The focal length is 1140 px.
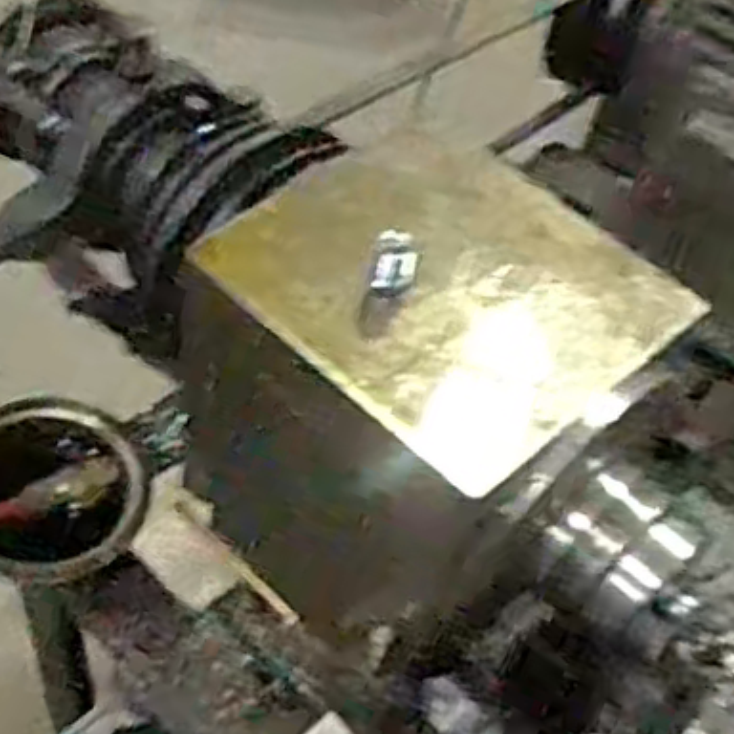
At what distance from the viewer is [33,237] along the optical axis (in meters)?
0.603

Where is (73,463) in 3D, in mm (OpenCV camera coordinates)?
(-188, 61, 719)

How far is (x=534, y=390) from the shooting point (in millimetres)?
485

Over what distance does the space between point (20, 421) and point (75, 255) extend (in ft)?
0.411

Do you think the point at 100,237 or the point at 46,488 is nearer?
the point at 100,237

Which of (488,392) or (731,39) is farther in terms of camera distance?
(731,39)

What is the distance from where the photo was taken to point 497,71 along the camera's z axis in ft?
4.842

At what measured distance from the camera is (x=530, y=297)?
515mm

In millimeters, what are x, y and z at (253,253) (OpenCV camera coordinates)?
(-50, -50, 507)

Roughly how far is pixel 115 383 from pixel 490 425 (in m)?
0.319

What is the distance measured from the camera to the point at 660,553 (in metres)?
0.495

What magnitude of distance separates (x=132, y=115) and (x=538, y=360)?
260 millimetres

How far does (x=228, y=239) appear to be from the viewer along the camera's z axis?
1.670 feet

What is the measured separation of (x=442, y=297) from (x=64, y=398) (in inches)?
11.62

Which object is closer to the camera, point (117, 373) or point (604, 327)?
point (604, 327)

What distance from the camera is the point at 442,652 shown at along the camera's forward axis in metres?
0.596

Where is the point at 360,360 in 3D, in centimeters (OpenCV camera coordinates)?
(-0.3, -0.2, 47.7)

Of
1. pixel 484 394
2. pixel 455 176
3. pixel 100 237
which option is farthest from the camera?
pixel 100 237

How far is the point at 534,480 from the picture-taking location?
0.463m

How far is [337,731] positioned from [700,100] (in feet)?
1.373

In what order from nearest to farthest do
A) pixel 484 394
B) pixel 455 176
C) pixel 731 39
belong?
pixel 484 394 → pixel 455 176 → pixel 731 39

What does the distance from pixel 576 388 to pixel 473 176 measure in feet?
0.413

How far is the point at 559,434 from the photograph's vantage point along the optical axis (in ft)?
1.556
